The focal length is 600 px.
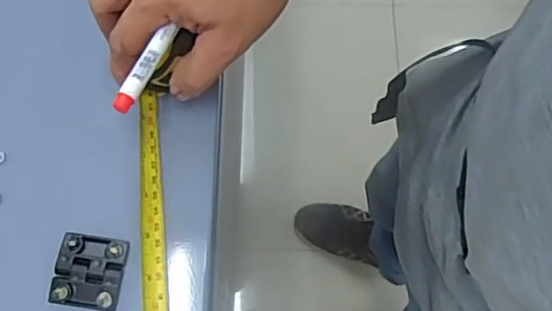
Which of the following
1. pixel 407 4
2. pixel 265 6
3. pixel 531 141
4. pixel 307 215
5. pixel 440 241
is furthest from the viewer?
pixel 407 4

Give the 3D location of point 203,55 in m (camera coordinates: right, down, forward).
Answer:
(-0.042, -0.057, 0.336)

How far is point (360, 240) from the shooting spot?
1.22m

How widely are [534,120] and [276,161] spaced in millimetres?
1018

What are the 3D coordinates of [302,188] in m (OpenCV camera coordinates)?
(0.055, 0.070, 1.292)

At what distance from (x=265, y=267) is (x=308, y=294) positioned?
0.346 feet

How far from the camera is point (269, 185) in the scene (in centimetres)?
127.4

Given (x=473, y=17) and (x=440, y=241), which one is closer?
(x=440, y=241)

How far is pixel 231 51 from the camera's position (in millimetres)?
335

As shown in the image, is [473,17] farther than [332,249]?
Yes

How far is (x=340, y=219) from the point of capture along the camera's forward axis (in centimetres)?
122.4

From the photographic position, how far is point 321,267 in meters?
1.27

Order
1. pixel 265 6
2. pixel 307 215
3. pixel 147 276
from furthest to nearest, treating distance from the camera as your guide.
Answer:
pixel 307 215
pixel 147 276
pixel 265 6

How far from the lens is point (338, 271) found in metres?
1.27

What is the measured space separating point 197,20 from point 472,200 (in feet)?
0.60

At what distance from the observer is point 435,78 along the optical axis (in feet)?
1.79

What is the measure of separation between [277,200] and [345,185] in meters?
0.16

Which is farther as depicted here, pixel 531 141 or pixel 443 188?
pixel 443 188

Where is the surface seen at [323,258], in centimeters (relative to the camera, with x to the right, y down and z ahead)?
(9.8, 21.5, 127.2)

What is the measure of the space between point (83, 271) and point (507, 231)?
237mm

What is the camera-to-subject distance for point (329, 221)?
4.023 feet

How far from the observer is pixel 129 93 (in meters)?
0.32

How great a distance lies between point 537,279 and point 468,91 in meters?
0.18
